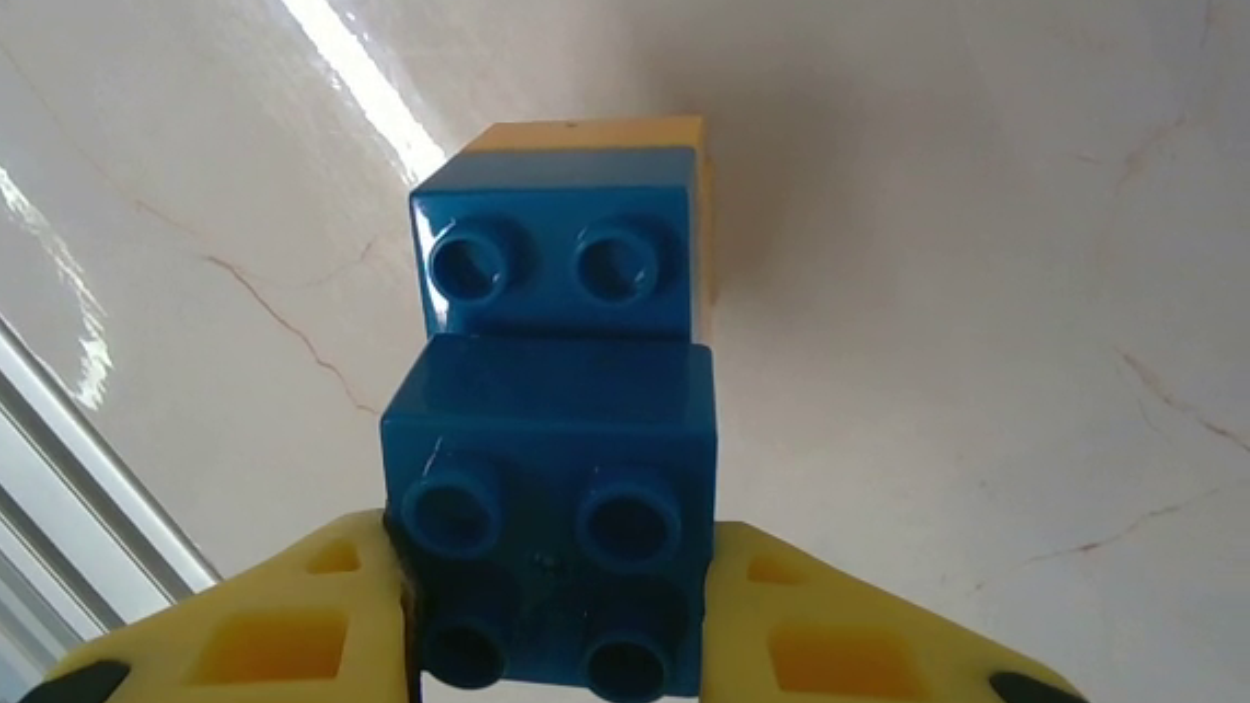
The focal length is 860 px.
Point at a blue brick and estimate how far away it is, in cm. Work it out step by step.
Position in the image: (546, 461)
Endpoints: (542, 682), (551, 341)
Size in pixels = sqrt((551 - 542)**2 + (682 - 341)**2) = 341 px
Physical size ~ 3.5 cm
Distance = focal length * physical size / size in pixels = 860 * 3.5 / 341 = 8.8 cm
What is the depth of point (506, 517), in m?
0.082
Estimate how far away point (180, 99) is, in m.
0.185
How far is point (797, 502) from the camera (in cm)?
18.9
